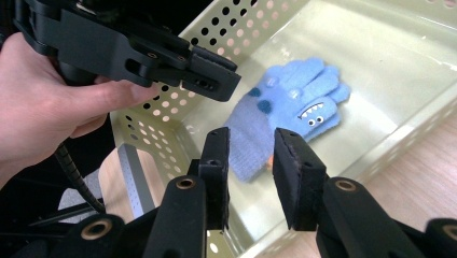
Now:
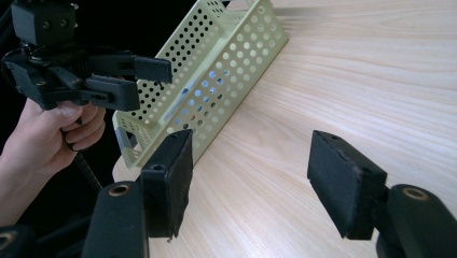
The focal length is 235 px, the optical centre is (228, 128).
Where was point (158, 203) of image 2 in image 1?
on the gripper
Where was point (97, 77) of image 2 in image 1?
moved
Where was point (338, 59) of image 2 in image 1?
out of view
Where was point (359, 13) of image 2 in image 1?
out of view
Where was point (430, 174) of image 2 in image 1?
out of view
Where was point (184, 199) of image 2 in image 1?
on the gripper
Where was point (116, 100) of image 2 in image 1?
moved
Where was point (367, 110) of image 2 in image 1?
out of view
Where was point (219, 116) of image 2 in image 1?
hidden
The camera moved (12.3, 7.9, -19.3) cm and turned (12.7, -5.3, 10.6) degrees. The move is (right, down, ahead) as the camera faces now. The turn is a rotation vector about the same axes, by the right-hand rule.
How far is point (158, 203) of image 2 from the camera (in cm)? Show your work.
Match in image 1: it moves with the camera, so can't triangulate
Depth: about 7.0 cm
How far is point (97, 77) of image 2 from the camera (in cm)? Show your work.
Match in image 1: it moved, so can't triangulate
Depth: about 17.9 cm
